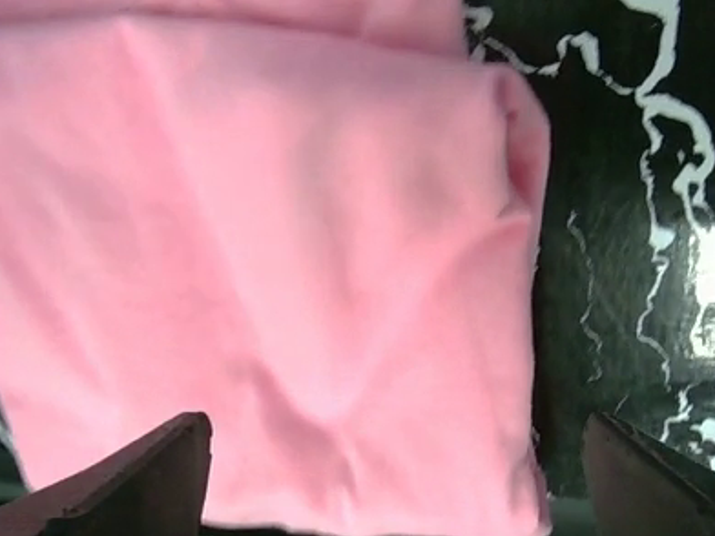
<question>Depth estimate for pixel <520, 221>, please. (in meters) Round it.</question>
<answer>0.19 meters.</answer>
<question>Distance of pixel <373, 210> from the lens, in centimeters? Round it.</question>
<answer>21 centimeters.</answer>
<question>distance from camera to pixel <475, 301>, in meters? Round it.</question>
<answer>0.20 meters.</answer>
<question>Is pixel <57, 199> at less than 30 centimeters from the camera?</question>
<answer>Yes.</answer>
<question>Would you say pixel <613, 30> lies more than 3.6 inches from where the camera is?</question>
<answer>Yes.</answer>
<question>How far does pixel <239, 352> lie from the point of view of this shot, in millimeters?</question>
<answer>254 millimeters.</answer>
